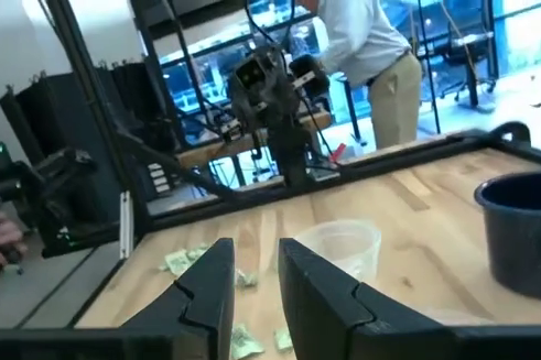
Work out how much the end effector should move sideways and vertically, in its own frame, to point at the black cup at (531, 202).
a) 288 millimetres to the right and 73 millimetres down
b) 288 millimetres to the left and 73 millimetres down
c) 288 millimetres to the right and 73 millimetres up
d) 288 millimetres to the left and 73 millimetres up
a) 288 millimetres to the right and 73 millimetres down

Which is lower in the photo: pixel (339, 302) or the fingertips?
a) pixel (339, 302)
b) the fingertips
a) pixel (339, 302)

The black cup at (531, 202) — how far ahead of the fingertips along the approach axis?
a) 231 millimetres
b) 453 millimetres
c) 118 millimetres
a) 231 millimetres

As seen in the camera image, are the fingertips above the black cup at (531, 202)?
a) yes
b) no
b) no

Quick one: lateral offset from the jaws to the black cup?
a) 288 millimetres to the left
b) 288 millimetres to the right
b) 288 millimetres to the right

